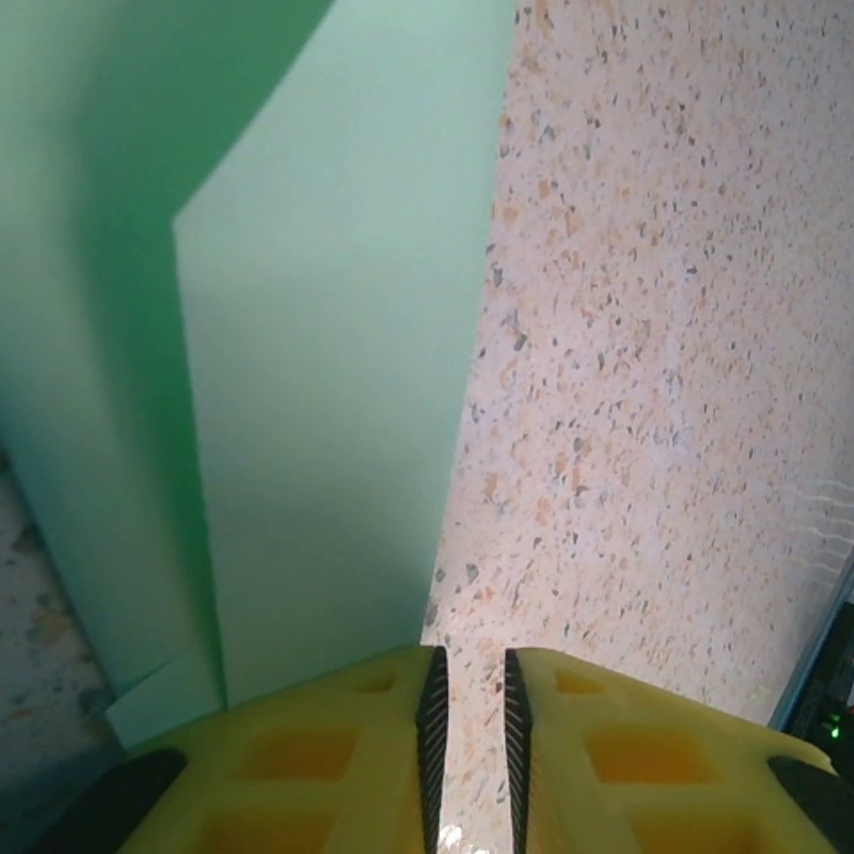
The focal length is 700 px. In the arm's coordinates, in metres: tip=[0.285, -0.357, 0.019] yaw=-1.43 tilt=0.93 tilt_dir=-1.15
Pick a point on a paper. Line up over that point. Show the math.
Paper: at (331, 241)
Going straight down, the gripper lands at: (414, 652)
Gap right in the picture ≈ -0.018 m
Gap up in the picture ≈ 0.057 m
Picture right, in the arm's axes = (cos(yaw), sin(yaw)) = (cos(-1.43), sin(-1.43)) = (0.140, -0.990)
Picture up, in the arm's axes = (-sin(yaw), cos(yaw)) = (0.990, 0.140)
Move = gap right * picture right + gap up * picture up = -0.018 * (0.140, -0.990) + 0.057 * (0.990, 0.140) = (0.054, 0.026) m
New position = tip + move = (0.285, -0.357) + (0.054, 0.026) = (0.339, -0.331) m
Length of the move = sqrt(0.054^2 + 0.026^2) = 0.060 m
Lined up before the move (within 0.02 m)? 0.060 >= 0.02, so no
